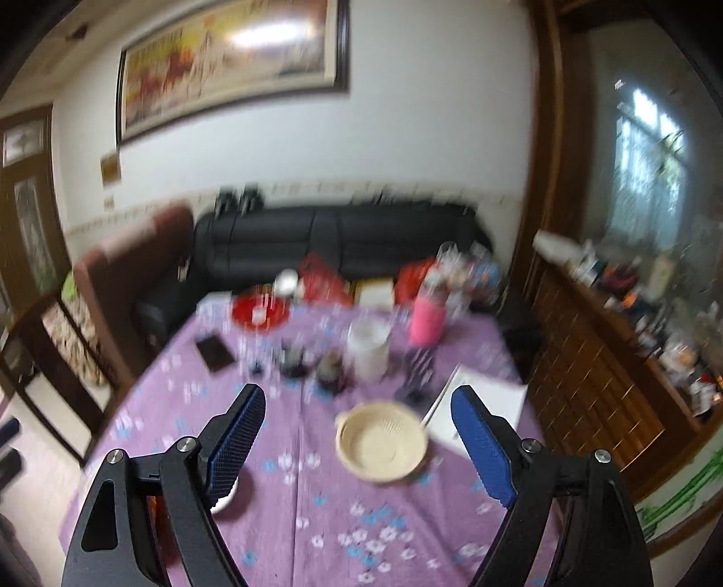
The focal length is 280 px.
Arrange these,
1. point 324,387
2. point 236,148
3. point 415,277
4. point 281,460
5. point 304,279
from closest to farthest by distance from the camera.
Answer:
point 281,460
point 324,387
point 304,279
point 415,277
point 236,148

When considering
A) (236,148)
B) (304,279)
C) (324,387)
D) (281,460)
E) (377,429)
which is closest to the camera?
(281,460)

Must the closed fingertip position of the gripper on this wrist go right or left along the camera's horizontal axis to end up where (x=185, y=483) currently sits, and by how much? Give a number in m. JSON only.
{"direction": "left", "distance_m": 0.049}

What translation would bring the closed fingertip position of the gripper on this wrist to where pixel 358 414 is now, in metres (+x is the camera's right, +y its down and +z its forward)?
(0.002, 0.142, 0.328)

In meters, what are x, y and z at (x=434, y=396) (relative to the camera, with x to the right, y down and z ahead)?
(0.160, 0.177, 0.543)

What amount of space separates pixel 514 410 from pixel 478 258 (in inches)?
37.19

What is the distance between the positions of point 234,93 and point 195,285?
49.92 inches

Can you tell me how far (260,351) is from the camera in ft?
2.13

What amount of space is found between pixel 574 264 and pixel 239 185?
1980 mm

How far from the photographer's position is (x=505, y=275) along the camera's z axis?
1.81 meters

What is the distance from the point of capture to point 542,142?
1.08m

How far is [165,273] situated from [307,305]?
4.248 feet

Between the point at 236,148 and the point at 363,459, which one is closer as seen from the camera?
the point at 363,459

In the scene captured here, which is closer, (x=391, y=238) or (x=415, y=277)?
(x=415, y=277)

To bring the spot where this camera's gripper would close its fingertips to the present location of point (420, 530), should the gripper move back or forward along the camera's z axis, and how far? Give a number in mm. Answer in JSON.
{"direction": "forward", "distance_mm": 187}

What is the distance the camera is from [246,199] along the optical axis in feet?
4.99

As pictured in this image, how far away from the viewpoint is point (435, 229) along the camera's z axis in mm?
1484

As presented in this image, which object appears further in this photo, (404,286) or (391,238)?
(391,238)

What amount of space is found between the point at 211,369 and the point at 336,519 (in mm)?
439

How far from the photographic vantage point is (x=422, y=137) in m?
1.40

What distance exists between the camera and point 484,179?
4.965 ft

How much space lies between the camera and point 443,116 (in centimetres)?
131.4

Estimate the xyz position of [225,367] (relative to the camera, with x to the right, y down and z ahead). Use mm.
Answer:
(-311, 133, 597)

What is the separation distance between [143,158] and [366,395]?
233.5cm

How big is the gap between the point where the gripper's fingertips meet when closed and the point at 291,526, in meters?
0.36

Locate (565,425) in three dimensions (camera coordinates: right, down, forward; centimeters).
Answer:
(84.0, 46.0, 81.5)

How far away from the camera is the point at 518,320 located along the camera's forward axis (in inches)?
43.77
